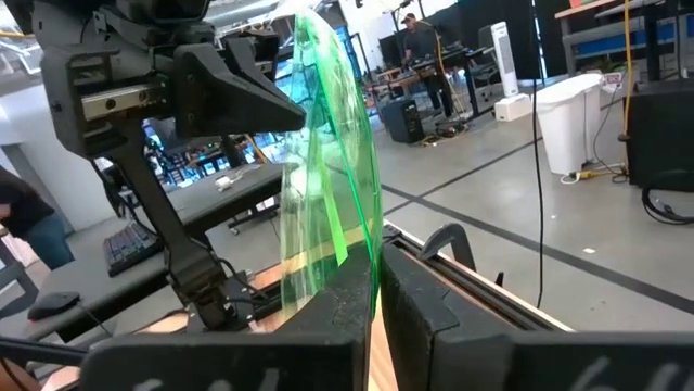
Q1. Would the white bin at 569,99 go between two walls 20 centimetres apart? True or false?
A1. false

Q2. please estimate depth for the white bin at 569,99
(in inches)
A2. 93.2 inches

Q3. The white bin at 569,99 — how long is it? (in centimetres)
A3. 68.5 centimetres

